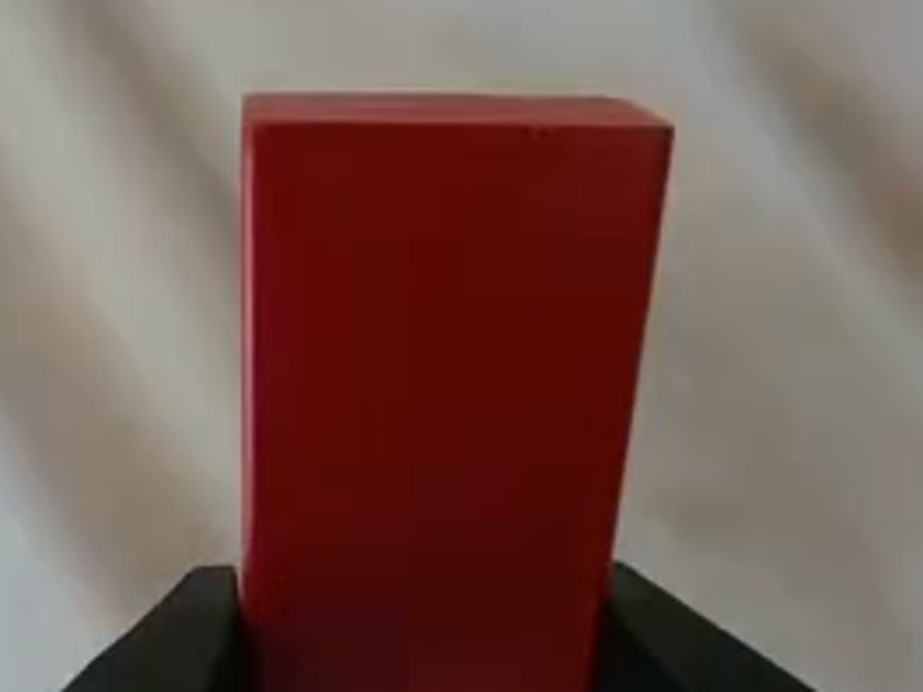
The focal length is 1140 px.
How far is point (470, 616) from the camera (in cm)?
9.1
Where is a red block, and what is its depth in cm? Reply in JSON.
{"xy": [449, 211], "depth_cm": 7.9}
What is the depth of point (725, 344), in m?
0.203
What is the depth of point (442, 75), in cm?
21.7
